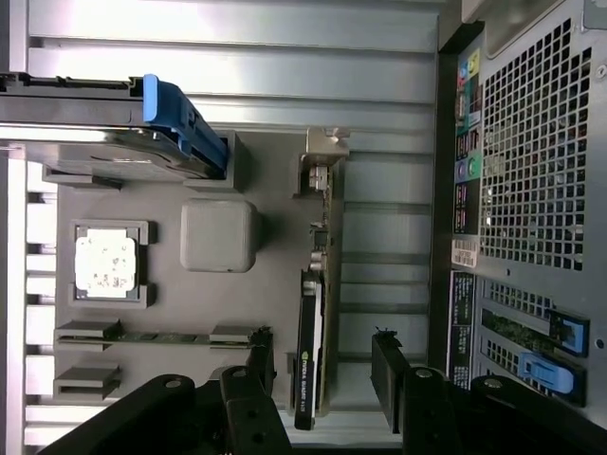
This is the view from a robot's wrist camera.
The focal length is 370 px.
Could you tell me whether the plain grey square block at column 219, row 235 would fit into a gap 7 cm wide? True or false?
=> True
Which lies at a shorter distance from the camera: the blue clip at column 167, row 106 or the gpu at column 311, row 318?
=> Should be the blue clip.
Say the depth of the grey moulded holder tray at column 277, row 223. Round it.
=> About 29 cm from the camera.
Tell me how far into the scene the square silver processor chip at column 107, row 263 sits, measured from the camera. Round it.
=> 27 cm.
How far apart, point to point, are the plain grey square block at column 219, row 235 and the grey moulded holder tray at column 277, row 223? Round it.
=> roughly 14 cm
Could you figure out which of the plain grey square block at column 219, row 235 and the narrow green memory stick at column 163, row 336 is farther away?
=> The narrow green memory stick.
